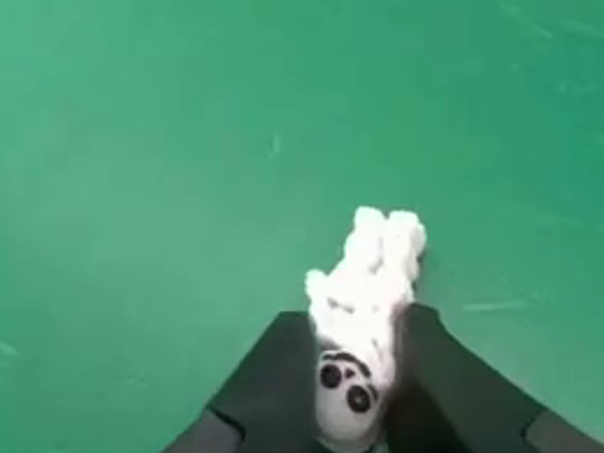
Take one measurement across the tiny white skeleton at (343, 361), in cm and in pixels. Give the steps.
Physical size ≈ 3.9 cm
Edges: (325, 446), (377, 210)
Size in pixels = sqrt((377 - 325)^2 + (446 - 210)^2) = 242 px
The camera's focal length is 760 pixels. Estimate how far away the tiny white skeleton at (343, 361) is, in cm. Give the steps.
Distance from the camera = focal length * physical size / size in pixels = 760 * 3.9 / 242 = 12.2 cm
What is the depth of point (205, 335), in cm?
12.7
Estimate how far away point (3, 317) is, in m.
0.13
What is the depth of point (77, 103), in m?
0.15
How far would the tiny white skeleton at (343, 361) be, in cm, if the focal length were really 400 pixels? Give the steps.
Distance from the camera = focal length * physical size / size in pixels = 400 * 3.9 / 242 = 6.4 cm
